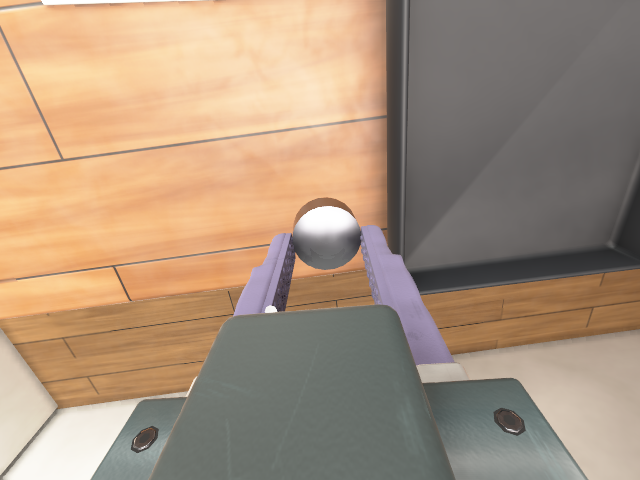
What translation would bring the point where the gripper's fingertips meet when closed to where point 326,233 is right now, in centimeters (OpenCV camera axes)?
(-0.1, -0.5, -1.1)

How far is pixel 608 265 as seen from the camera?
0.29m

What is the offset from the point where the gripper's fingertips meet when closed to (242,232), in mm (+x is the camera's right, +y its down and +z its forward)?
(-85, -9, 127)

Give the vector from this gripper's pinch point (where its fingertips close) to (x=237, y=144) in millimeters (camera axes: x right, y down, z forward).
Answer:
(-80, -89, 92)

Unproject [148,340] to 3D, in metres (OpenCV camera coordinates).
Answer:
(-0.766, 0.449, 1.273)

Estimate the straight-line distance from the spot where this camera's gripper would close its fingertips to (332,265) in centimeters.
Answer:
1.4

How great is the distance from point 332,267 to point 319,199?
0.04m

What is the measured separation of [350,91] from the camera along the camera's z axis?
248 millimetres

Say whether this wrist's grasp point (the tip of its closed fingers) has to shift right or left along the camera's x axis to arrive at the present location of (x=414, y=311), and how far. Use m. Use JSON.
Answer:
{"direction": "right", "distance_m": 0.027}

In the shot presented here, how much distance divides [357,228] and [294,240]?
0.04m

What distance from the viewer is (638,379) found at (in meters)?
1.19

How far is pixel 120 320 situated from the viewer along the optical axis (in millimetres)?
1222

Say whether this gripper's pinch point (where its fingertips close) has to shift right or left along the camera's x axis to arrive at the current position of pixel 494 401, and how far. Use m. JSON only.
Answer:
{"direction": "right", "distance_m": 0.029}

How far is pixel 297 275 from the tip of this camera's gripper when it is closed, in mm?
159

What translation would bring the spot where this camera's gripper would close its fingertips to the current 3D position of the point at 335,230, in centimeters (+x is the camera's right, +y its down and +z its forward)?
(0.4, -0.7, -1.1)

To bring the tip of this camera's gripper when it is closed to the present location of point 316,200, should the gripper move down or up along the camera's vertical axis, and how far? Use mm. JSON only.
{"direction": "up", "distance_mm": 25}

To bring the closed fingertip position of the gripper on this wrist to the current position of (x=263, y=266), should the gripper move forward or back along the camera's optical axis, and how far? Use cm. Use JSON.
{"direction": "back", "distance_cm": 3.7}

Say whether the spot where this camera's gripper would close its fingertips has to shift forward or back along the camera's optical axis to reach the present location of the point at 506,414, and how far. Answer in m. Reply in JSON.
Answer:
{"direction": "back", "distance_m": 0.118}

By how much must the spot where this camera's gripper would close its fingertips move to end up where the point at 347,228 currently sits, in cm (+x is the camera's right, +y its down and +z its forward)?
(1.1, -0.8, -1.0)

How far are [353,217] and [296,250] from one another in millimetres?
38
